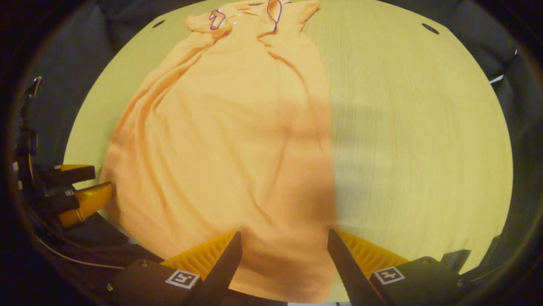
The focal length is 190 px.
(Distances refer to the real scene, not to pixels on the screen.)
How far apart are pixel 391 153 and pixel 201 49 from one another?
1.046 feet

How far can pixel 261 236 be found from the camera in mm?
151

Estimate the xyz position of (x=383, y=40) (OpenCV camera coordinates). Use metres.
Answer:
(0.182, -0.215, 0.200)

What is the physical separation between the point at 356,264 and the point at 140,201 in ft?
0.793

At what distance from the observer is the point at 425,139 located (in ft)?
0.480

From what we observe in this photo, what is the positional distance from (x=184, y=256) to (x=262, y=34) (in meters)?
0.313

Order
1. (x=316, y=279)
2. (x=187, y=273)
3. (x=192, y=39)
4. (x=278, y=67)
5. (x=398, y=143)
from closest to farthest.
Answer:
1. (x=187, y=273)
2. (x=316, y=279)
3. (x=398, y=143)
4. (x=278, y=67)
5. (x=192, y=39)

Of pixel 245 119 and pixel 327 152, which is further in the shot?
pixel 245 119

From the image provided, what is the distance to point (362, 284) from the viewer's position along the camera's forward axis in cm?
5.9

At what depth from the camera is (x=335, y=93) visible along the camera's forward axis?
0.595ft

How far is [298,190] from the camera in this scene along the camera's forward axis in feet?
0.519

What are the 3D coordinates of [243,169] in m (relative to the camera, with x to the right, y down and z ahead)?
(-0.027, 0.017, 0.171)

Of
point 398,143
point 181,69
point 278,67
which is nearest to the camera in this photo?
point 398,143

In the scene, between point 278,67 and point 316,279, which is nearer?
point 316,279

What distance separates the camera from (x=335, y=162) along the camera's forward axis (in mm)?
162

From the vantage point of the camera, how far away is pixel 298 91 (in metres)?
0.183

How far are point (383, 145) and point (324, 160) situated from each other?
6.5 cm

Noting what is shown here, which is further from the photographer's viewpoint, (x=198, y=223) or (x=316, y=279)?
(x=198, y=223)

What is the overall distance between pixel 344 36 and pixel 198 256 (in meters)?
0.350

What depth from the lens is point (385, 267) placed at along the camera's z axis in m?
0.067

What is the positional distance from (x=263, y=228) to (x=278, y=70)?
19.6 centimetres

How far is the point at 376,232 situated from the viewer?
13.5 cm

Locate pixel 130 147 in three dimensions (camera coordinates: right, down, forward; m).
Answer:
(-0.200, -0.011, 0.197)
